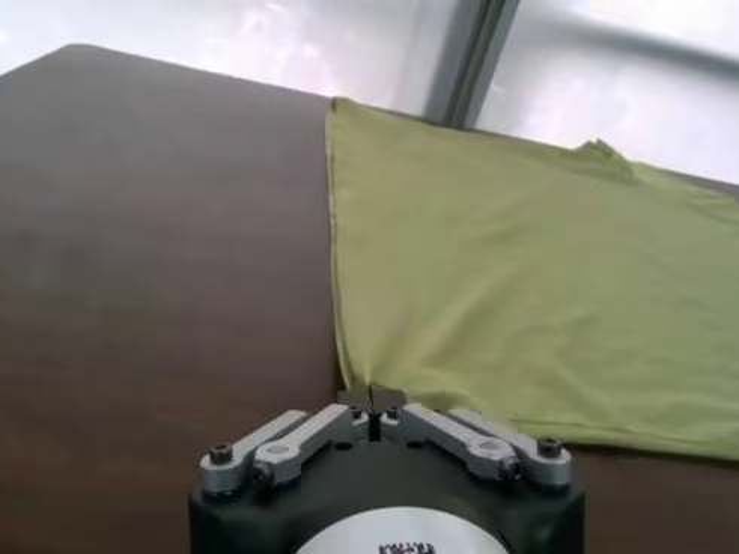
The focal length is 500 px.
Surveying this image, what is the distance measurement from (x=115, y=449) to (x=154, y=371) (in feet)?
0.15

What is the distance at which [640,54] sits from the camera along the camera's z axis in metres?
0.84

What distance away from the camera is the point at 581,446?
0.28 metres

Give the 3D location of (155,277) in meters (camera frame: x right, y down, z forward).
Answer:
(-0.135, 0.000, 0.307)

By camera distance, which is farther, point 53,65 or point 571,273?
point 53,65

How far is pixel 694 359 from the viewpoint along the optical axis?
360 mm

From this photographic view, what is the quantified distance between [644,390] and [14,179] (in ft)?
1.52

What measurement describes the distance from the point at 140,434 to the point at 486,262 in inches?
11.09

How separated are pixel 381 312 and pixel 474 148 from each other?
0.34 meters

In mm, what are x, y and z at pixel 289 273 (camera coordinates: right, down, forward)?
(-55, -3, 341)

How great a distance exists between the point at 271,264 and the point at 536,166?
0.38 m

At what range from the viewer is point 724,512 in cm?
26.7

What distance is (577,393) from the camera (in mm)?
309

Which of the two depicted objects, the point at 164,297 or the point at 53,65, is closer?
the point at 164,297

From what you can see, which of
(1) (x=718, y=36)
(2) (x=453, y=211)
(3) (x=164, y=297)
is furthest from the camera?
(1) (x=718, y=36)

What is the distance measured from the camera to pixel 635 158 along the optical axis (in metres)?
0.95

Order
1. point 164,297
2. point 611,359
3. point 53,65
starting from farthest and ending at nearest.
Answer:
point 53,65 → point 611,359 → point 164,297

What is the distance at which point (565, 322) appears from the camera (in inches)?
14.28

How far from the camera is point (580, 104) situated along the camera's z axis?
887mm

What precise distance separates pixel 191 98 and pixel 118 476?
1.463 ft

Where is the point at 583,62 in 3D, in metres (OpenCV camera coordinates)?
(0.359, -0.360, 0.843)

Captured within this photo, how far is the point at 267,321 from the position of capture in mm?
299

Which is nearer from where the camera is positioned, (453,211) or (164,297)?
(164,297)
